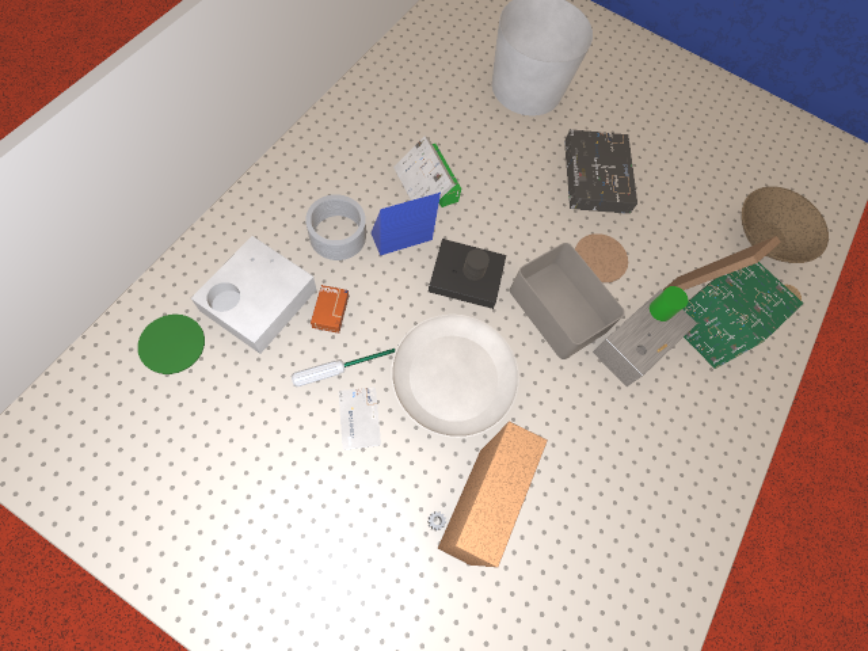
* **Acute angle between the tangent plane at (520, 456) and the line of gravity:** 90 deg
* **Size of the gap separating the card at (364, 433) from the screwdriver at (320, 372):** 2.3 centimetres
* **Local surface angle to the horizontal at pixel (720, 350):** 90 deg
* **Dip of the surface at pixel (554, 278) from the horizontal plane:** 0 deg
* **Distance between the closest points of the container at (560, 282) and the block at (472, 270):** 1.9 centimetres
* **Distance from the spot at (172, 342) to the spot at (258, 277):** 15.5 centimetres
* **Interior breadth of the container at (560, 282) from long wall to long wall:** 9.7 centimetres
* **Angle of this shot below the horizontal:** 67 deg
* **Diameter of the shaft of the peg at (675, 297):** 3.7 centimetres
